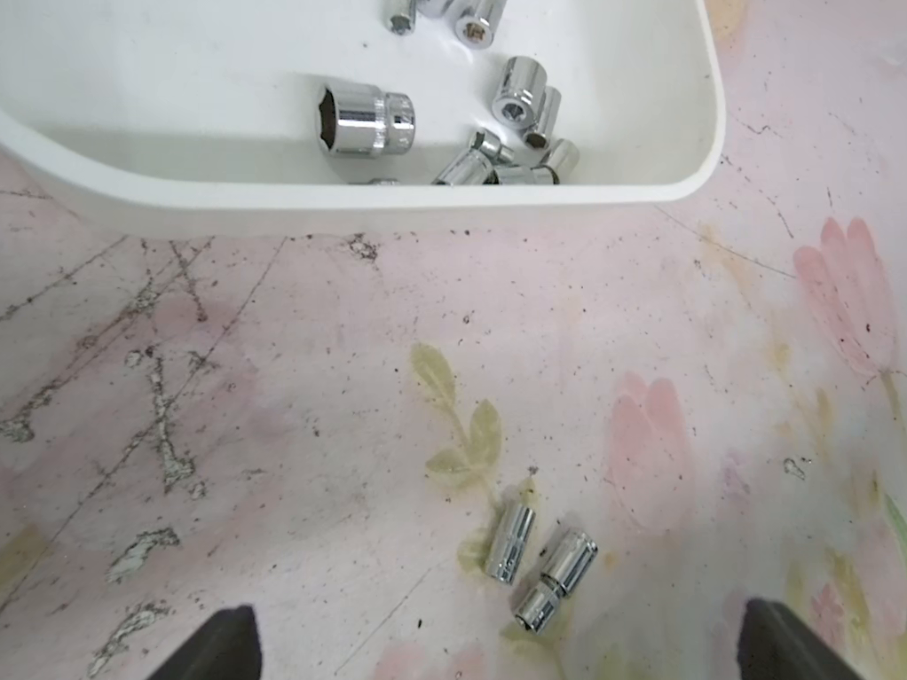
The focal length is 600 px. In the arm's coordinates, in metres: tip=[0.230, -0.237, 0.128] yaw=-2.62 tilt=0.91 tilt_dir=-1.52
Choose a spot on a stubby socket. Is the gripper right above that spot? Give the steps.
Stubby socket: pixel (365, 114)
Where the gripper would land: (317, 576)
Offset right in the picture: about -0.003 m
Offset up in the picture: about 0.141 m
Picture right, in the arm's axes = (cos(yaw), sin(yaw)) = (cos(-2.62), sin(-2.62)) = (-0.867, -0.498)
Picture up, in the arm's axes = (-sin(yaw), cos(yaw)) = (0.498, -0.867)
Move = offset right * picture right + offset up * picture up = -0.003 * (-0.867, -0.498) + 0.141 * (0.498, -0.867) = (0.073, -0.121) m
New position = tip + move = (0.230, -0.237) + (0.073, -0.121) = (0.303, -0.358) m
Length of the move = sqrt(0.073^2 + (-0.121)^2) = 0.141 m
Lined up (within 0.02 m)? 0.141 >= 0.02, so no
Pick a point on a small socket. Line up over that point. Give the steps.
Small socket: pixel (519, 97)
Where the gripper would land: (317, 576)
Offset right in the picture: about 0.062 m
Offset up in the picture: about 0.172 m
Picture right, in the arm's axes = (cos(yaw), sin(yaw)) = (cos(-2.62), sin(-2.62)) = (-0.867, -0.498)
Picture up, in the arm's axes = (-sin(yaw), cos(yaw)) = (0.498, -0.867)
Move = offset right * picture right + offset up * picture up = 0.062 * (-0.867, -0.498) + 0.172 * (0.498, -0.867) = (0.032, -0.180) m
New position = tip + move = (0.230, -0.237) + (0.032, -0.180) = (0.262, -0.417) m
Length of the move = sqrt(0.032^2 + (-0.180)^2) = 0.183 m
Lined up before moving (within 0.02 m)? 0.183 >= 0.02, so no
